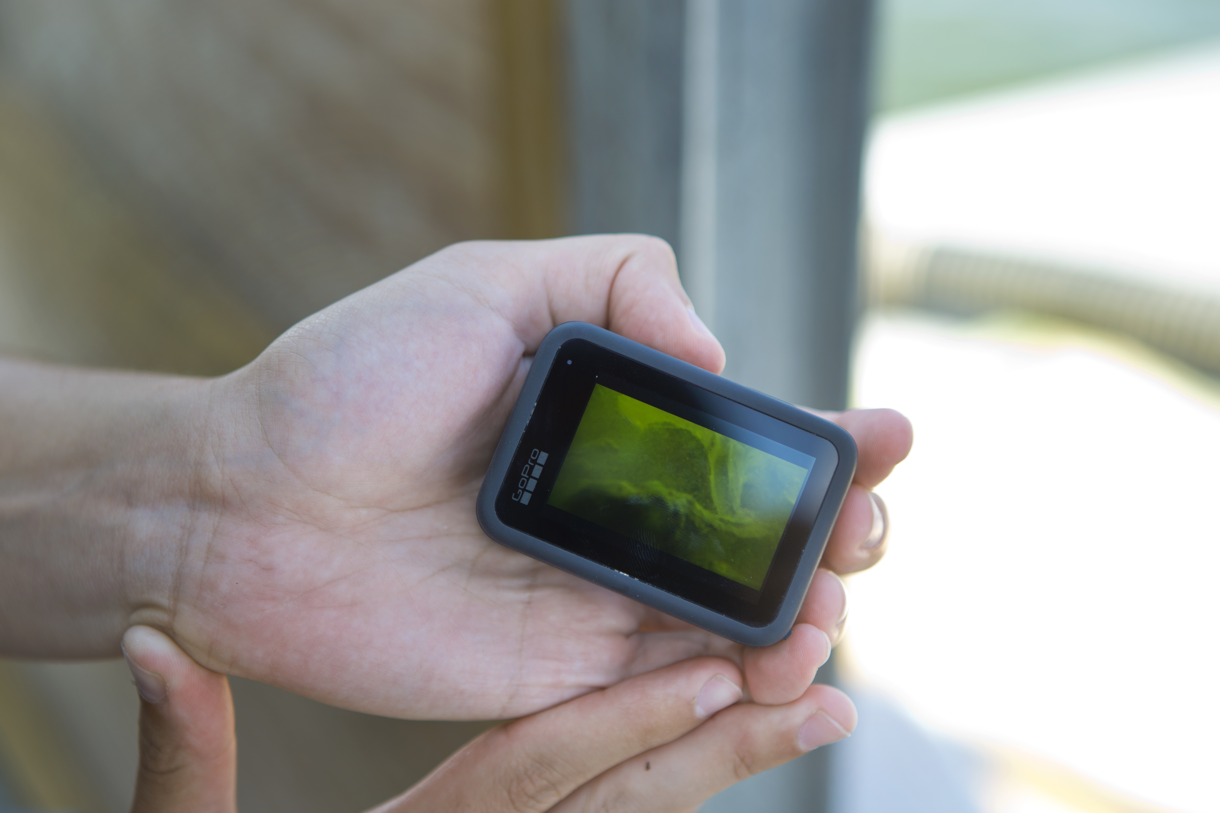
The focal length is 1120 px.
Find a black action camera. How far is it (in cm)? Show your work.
Location: (665, 483)
Endpoints: (511, 417), (822, 549)
Size in pixels = √((822 - 511)² + (549 - 417)²) = 338 px
Real size ≈ 6.1 cm
Distance = focal length · real size / size in pixels = 1120 · 6.1 / 338 = 20.2 cm
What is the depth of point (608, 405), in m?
0.204
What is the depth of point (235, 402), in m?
0.208
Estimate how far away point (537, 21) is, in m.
0.269
